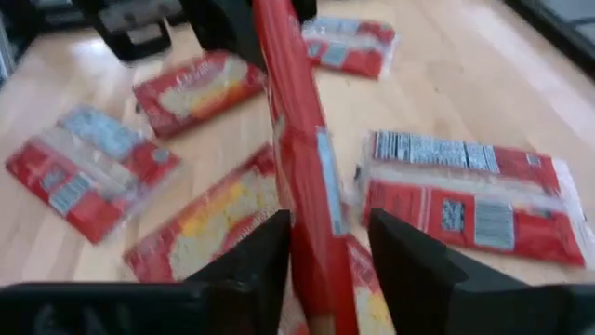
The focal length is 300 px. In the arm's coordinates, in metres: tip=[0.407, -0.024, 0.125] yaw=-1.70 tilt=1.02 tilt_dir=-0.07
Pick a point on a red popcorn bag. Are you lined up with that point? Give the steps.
Red popcorn bag: pixel (87, 166)
Spot straight below the gripper: (328, 221)
Error right in the picture ≈ -0.225 m
Error up in the picture ≈ 0.125 m
Picture right, in the arm's axes = (cos(yaw), sin(yaw)) = (cos(-1.70), sin(-1.70)) = (-0.129, -0.992)
Picture up, in the arm's axes = (-sin(yaw), cos(yaw)) = (0.992, -0.129)
Move = error right × picture right + error up × picture up = -0.225 × (-0.129, -0.992) + 0.125 × (0.992, -0.129) = (0.153, 0.207) m
New position = tip + move = (0.407, -0.024) + (0.153, 0.207) = (0.560, 0.183) m
Distance to move = √(0.153² + 0.207²) = 0.257 m
Lined up (within 0.02 m)? 0.257 ≥ 0.02, so no
